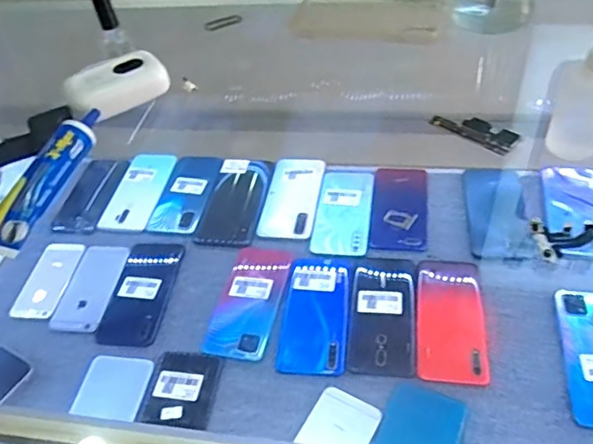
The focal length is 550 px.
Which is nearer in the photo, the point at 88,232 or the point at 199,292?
the point at 199,292

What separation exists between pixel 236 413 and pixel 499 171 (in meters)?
0.48

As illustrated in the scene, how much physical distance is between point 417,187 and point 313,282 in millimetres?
214

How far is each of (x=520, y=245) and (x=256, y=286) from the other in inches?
12.85

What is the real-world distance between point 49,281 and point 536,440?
23.58 inches

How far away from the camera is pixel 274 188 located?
80.0 cm

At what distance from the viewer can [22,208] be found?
0.40 m

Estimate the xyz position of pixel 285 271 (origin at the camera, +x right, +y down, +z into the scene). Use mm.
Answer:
(-14, 62, 691)

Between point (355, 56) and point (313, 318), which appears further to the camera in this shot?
point (355, 56)

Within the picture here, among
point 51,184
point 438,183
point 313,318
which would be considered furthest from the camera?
point 438,183

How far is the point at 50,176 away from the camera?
0.42m

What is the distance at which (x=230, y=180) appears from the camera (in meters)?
0.84

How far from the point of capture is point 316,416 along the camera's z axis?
562 millimetres

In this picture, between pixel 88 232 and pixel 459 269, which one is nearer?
pixel 459 269

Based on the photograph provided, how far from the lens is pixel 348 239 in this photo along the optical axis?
0.72 metres

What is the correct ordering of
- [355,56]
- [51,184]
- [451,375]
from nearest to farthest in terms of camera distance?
1. [51,184]
2. [451,375]
3. [355,56]

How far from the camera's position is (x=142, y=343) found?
64.4 cm

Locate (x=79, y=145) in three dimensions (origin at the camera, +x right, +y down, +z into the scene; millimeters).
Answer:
(-173, -61, 442)

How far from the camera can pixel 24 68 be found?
98.9 centimetres

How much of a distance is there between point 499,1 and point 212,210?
0.45 metres

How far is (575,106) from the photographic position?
37.2cm

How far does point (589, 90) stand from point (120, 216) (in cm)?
62.2

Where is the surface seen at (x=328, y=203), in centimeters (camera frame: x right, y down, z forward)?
(4.4, -2.6, 76.5)
